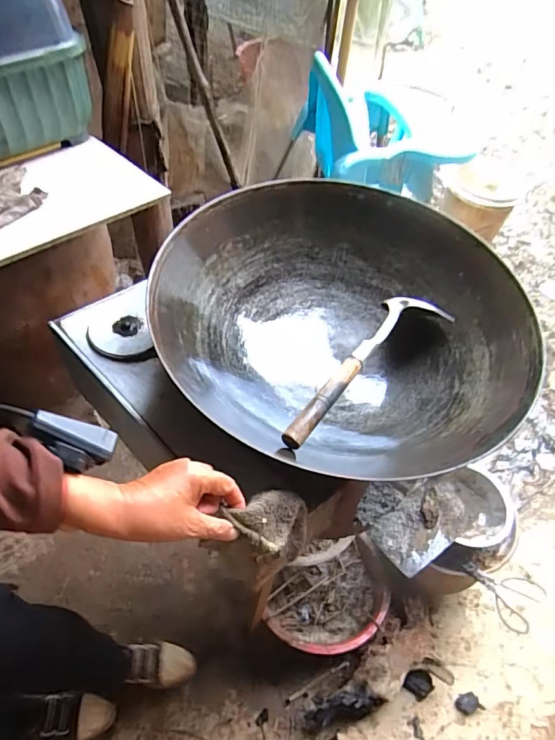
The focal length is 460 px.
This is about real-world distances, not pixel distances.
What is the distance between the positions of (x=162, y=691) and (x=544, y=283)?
195.3cm

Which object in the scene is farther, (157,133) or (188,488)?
(157,133)

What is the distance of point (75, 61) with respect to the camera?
2.779ft

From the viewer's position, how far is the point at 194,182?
1.665 m

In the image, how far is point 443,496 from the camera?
29.11 inches

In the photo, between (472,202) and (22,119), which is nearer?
(22,119)

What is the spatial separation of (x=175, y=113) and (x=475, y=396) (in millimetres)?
1141

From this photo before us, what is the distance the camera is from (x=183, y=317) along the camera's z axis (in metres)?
0.635

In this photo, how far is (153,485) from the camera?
1.338ft

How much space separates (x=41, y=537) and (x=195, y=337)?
33.59 inches

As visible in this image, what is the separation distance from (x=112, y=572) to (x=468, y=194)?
170.8 cm

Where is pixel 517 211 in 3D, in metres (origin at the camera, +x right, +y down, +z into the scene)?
(1.051, -0.652, 2.158)

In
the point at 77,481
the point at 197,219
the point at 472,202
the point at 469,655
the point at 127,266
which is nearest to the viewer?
the point at 77,481

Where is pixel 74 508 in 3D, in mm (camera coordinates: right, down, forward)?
(-167, 118, 367)

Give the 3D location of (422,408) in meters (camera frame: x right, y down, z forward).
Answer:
(0.205, 0.064, 0.657)

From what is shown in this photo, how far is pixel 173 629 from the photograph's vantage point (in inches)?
39.36

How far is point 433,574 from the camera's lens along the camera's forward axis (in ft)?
3.269

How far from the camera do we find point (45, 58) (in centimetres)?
80.4

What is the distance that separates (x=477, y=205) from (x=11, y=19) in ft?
4.912

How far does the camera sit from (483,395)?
2.040ft

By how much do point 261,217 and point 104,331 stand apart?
0.975 feet

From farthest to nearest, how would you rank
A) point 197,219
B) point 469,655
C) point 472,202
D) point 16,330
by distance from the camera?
point 472,202 → point 469,655 → point 16,330 → point 197,219

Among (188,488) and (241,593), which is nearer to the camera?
(188,488)
